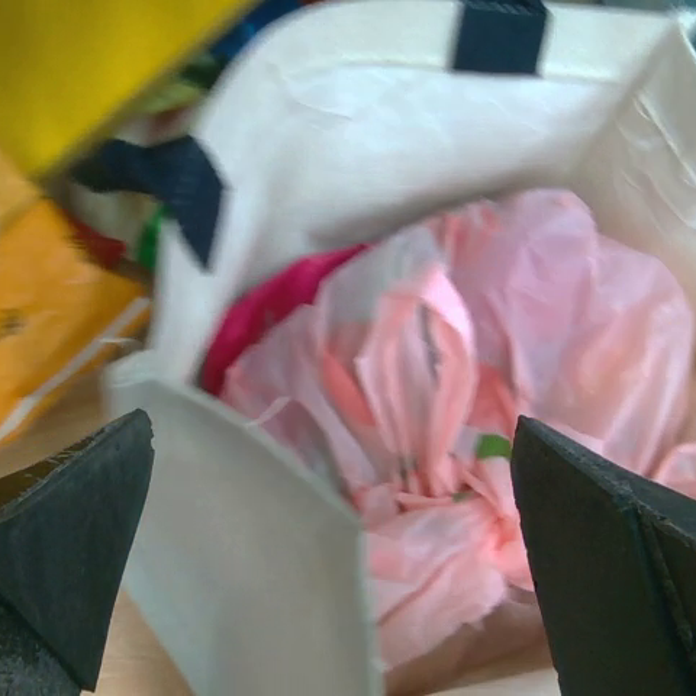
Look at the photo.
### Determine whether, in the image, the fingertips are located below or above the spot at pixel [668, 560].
Above.

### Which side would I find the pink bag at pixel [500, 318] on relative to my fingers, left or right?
Right.

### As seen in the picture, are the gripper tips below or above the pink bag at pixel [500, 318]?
Below.

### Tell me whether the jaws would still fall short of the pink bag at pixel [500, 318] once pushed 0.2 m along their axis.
No.

